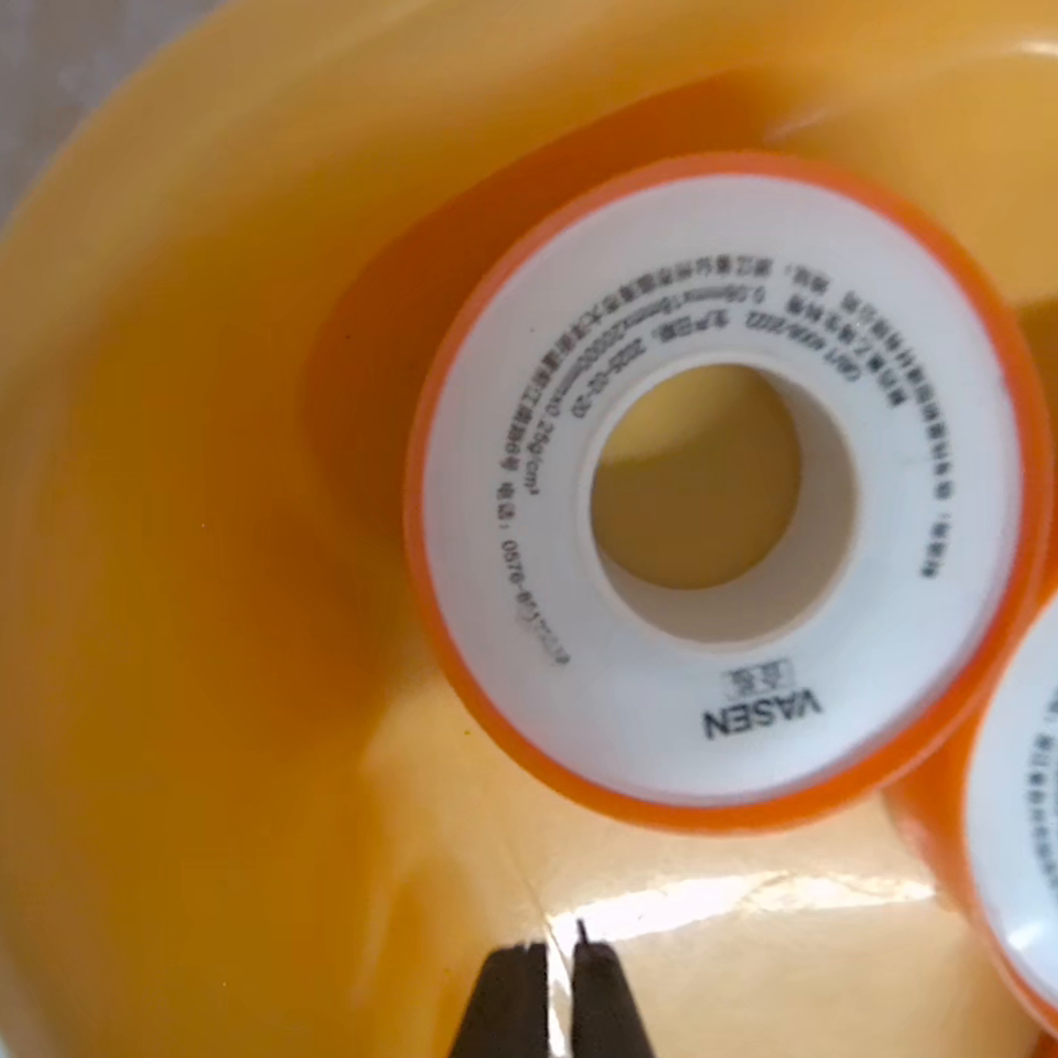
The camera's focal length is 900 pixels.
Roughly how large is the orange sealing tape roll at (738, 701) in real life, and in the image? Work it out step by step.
True size ≈ 7.1 cm
Edge pixels: (540, 776), (909, 208)
Size in the image = sqrt((909 - 540)^2 + (776 - 208)^2) = 677 px
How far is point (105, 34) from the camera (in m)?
0.113
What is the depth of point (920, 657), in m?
0.104
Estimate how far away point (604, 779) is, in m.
0.105
